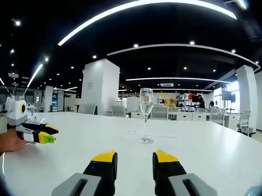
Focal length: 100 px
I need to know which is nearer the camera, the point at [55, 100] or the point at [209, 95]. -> the point at [209, 95]
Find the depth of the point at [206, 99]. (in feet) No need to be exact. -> ~16 feet
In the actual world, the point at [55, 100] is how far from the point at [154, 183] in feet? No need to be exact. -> ~26 feet
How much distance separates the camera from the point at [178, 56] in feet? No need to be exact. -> ~10 feet
